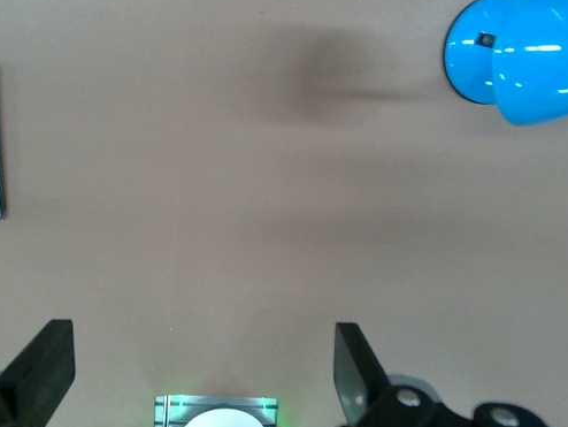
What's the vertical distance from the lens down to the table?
57.6 centimetres
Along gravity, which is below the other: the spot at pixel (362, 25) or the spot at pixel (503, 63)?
The spot at pixel (362, 25)
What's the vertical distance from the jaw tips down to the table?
43.5 centimetres
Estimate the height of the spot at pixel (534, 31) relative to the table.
24.1 centimetres
